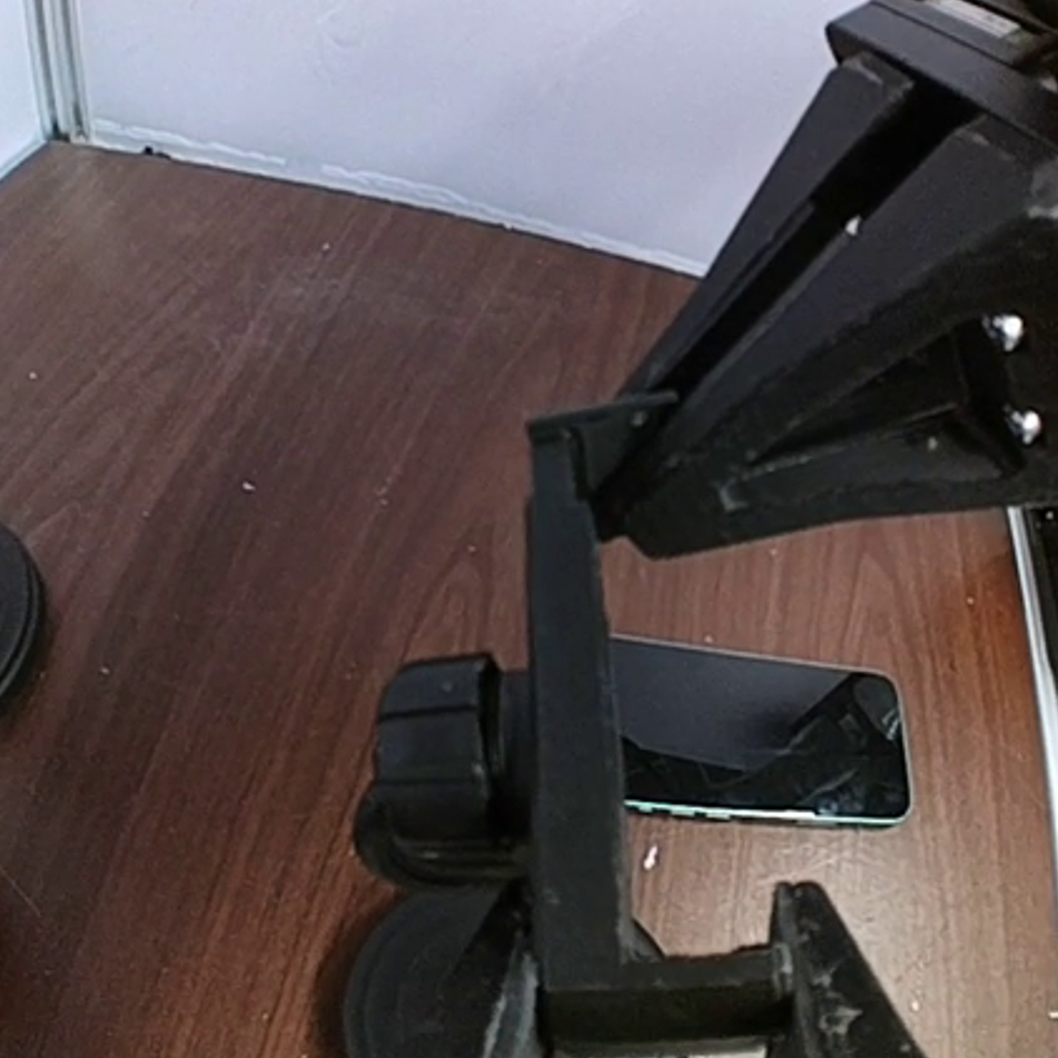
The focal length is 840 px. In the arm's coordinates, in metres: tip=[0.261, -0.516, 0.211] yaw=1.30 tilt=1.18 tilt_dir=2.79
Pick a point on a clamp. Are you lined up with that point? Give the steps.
Clamp: at (567, 738)
Going straight down, the gripper lands at: (534, 1047)
Offset right in the image ≈ -0.015 m, ignoring height (the point only appears right of the landing spot because of the viewpoint)
Offset up in the image ≈ 0.014 m
Image right, in the arm's axes = (cos(yaw), sin(yaw)) = (cos(1.30), sin(1.30)) = (0.267, 0.964)
Image up, in the arm's axes = (-sin(yaw), cos(yaw)) = (-0.964, 0.267)
Move = offset right · image right + offset up · image up = -0.015 · (0.267, 0.964) + 0.014 · (-0.964, 0.267) = (-0.018, -0.011) m
New position = tip + move = (0.261, -0.516) + (-0.018, -0.011) = (0.243, -0.527) m
Length of the move = √((-0.018)² + (-0.011)²) = 0.021 m
Lined up (within 0.02 m)? 0.021 ≥ 0.02, so no
